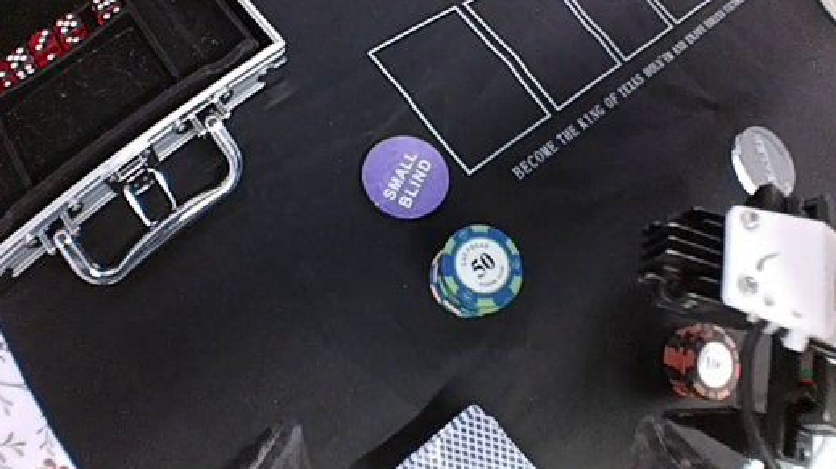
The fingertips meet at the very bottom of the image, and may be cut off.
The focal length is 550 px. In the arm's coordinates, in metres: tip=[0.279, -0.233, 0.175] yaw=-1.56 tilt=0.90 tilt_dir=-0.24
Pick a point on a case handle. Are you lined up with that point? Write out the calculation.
Case handle: pixel (94, 274)
Spot straight below the gripper: (368, 420)
Offset right in the picture: about -0.139 m
Offset up in the picture: about 0.055 m
Picture right, in the arm's axes = (cos(yaw), sin(yaw)) = (cos(-1.56), sin(-1.56)) = (0.011, -1.000)
Picture up, in the arm's axes = (-sin(yaw), cos(yaw)) = (1.000, 0.011)
Move = offset right * picture right + offset up * picture up = -0.139 * (0.011, -1.000) + 0.055 * (1.000, 0.011) = (0.053, 0.140) m
Target = tip + move = (0.279, -0.233) + (0.053, 0.140) = (0.332, -0.093) m
Distance to move = sqrt(0.053^2 + 0.140^2) = 0.150 m
Lined up (within 0.02 m)? 0.150 >= 0.02, so no
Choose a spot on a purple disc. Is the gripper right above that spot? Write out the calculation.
Purple disc: pixel (405, 178)
Spot straight below the gripper: (368, 420)
Offset right in the picture: about 0.014 m
Offset up in the picture: about 0.125 m
Picture right, in the arm's axes = (cos(yaw), sin(yaw)) = (cos(-1.56), sin(-1.56)) = (0.011, -1.000)
Picture up, in the arm's axes = (-sin(yaw), cos(yaw)) = (1.000, 0.011)
Move = offset right * picture right + offset up * picture up = 0.014 * (0.011, -1.000) + 0.125 * (1.000, 0.011) = (0.125, -0.013) m
Target = tip + move = (0.279, -0.233) + (0.125, -0.013) = (0.404, -0.246) m
Distance to move = sqrt(0.125^2 + (-0.013)^2) = 0.126 m
Lined up (within 0.02 m)? 0.126 >= 0.02, so no
